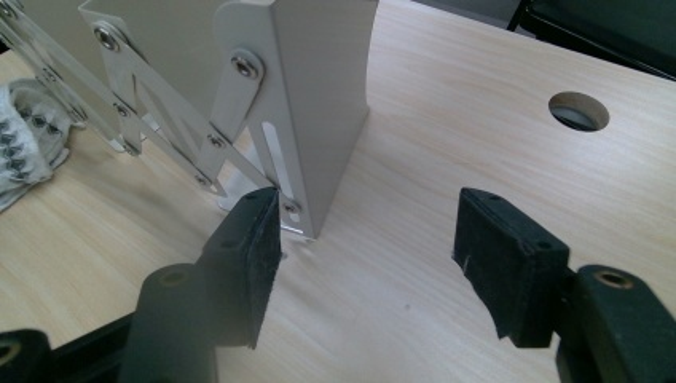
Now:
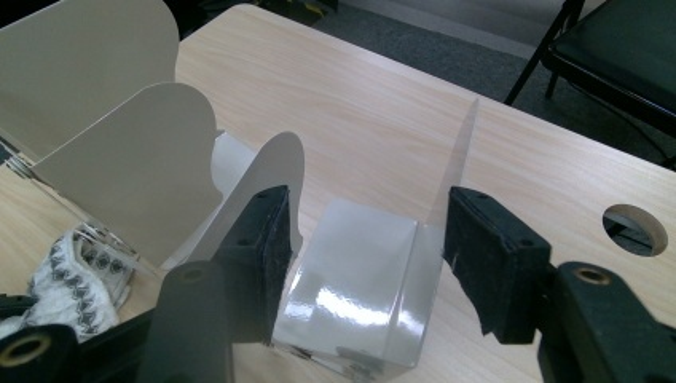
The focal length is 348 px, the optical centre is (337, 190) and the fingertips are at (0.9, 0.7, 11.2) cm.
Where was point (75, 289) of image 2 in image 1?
[1, 135]
